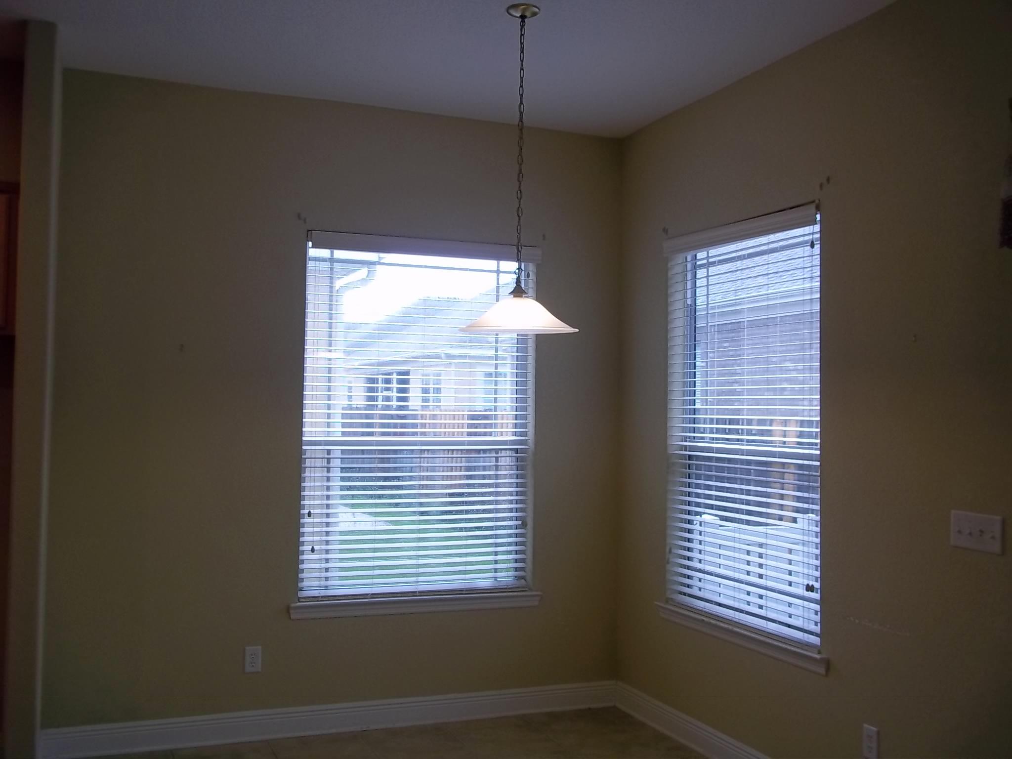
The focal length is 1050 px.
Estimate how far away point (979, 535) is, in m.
3.36
